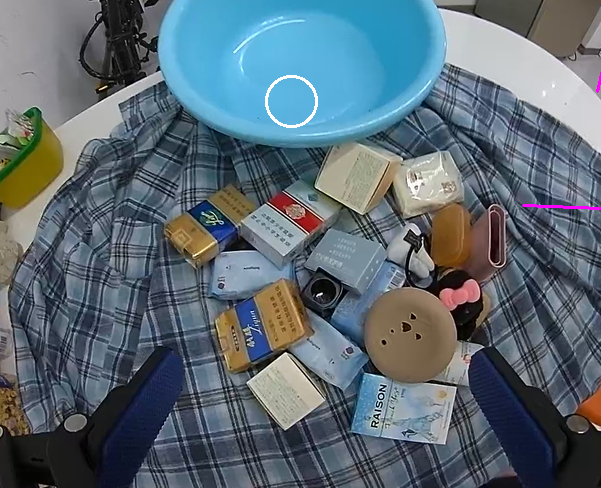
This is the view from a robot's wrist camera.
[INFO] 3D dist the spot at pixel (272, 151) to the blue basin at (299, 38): 16.9 centimeters
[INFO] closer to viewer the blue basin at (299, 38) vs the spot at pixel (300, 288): The spot at pixel (300, 288)
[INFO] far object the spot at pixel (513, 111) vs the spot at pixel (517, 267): The spot at pixel (513, 111)
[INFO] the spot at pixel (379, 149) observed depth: 29.0 centimeters
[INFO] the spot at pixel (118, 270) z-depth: 33.3 centimeters
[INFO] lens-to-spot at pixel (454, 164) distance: 33.6 centimeters
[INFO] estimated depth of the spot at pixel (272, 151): 37.7 centimeters
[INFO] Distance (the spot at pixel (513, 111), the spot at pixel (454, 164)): 14.7 centimeters
